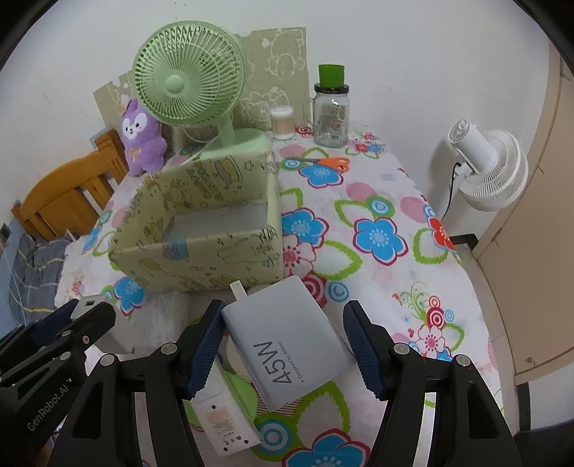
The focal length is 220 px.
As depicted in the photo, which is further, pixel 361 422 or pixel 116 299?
pixel 116 299

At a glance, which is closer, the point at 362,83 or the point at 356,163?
the point at 356,163

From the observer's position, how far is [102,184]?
56.5 cm

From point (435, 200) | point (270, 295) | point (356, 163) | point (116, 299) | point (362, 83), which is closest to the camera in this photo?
point (270, 295)

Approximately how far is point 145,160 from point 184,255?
424 millimetres

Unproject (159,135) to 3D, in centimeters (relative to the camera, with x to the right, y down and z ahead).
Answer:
(-32.1, -25.2, 46.4)

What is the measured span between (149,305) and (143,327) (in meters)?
0.033

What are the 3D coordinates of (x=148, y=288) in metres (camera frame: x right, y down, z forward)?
(-0.186, 0.071, 0.252)

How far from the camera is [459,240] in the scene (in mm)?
1081

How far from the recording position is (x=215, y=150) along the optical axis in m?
0.471

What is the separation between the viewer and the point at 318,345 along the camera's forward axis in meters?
0.088

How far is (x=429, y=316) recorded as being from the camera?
0.706 feet

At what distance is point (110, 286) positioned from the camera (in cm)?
28.0

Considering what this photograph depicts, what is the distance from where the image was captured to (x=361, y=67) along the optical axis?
439mm

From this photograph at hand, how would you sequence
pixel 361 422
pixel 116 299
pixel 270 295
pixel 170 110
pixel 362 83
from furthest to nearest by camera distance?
1. pixel 362 83
2. pixel 170 110
3. pixel 116 299
4. pixel 361 422
5. pixel 270 295

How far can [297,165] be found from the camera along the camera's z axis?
430 millimetres

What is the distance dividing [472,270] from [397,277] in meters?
1.214

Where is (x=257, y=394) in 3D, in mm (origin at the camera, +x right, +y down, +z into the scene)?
(-29, 158, 180)

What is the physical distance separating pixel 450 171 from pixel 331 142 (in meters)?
0.595

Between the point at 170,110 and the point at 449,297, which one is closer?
the point at 449,297

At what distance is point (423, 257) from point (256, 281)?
226 mm

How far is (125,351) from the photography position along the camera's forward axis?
0.122 metres

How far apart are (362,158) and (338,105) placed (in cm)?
12.2
